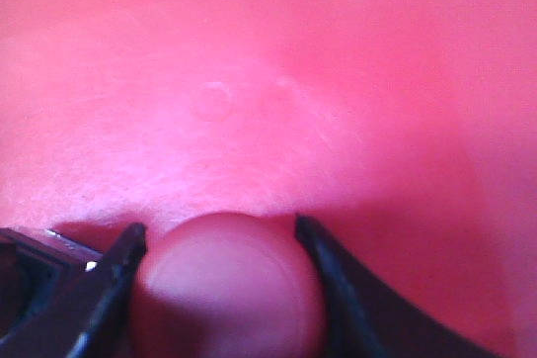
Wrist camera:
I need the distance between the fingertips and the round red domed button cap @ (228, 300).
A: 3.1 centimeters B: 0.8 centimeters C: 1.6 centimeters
A
